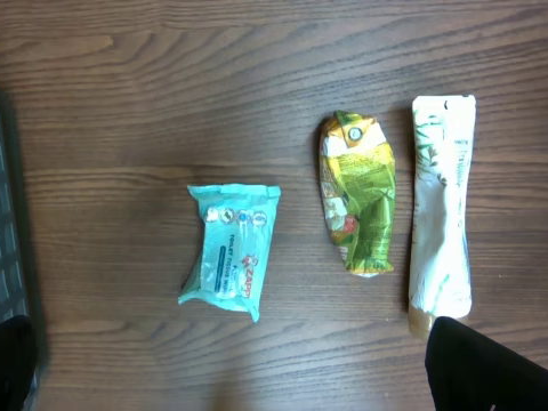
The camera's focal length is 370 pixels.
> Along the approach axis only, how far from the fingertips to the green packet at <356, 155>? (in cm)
About 21.0 centimeters
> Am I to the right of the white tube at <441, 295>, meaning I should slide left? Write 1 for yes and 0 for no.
0
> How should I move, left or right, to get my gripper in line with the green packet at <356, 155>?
Right
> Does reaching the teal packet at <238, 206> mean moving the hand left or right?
Right
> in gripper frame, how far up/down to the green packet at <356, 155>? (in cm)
Down 2.1 centimeters
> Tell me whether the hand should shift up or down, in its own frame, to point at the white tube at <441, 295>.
Down
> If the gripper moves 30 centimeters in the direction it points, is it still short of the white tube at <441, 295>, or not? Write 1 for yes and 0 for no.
0
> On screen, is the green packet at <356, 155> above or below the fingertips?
Above
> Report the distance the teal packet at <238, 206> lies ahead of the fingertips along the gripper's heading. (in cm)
About 23.6 centimeters
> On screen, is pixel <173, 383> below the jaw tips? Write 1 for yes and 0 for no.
1
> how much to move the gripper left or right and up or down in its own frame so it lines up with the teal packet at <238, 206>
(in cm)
Right 1.2 centimeters, then down 7.8 centimeters
